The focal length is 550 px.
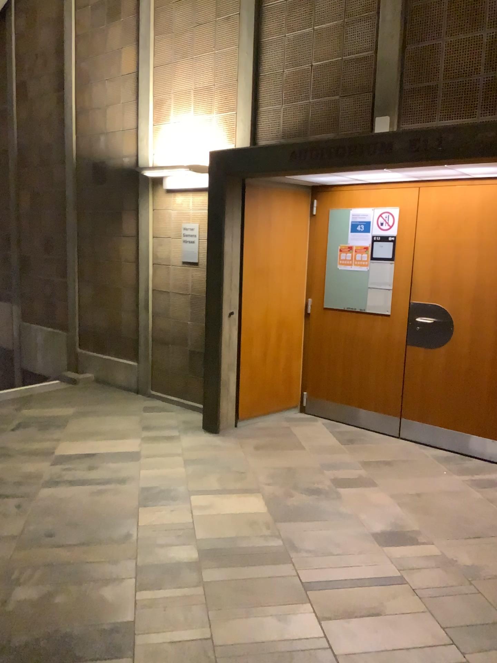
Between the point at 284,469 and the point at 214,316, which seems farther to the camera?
the point at 214,316

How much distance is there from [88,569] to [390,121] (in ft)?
10.5

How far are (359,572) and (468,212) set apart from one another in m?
2.69

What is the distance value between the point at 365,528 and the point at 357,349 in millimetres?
1966

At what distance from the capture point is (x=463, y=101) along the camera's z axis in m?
3.40

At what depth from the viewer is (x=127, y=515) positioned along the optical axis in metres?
3.09

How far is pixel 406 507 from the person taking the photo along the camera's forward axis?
334 centimetres

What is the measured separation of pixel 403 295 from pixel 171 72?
9.22ft

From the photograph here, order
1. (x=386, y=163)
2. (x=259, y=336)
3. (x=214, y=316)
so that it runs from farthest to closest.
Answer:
(x=259, y=336)
(x=214, y=316)
(x=386, y=163)

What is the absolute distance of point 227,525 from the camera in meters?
3.04

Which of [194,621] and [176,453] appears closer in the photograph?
[194,621]

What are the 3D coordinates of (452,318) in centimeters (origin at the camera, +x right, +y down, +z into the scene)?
(157, -4, 423)

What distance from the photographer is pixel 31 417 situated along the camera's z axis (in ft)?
15.3

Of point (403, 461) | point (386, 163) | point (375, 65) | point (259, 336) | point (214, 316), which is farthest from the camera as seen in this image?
point (259, 336)

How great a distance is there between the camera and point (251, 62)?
173 inches

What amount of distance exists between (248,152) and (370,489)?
8.18 ft

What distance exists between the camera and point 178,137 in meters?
4.94

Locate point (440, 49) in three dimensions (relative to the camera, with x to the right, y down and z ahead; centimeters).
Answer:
(120, -172, 345)

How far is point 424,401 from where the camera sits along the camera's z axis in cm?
445

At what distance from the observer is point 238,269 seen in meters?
4.48

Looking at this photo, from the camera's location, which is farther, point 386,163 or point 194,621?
point 386,163

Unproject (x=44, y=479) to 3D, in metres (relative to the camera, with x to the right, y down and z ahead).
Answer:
(-1.29, 0.98, 3.51)

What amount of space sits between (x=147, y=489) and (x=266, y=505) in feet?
2.45
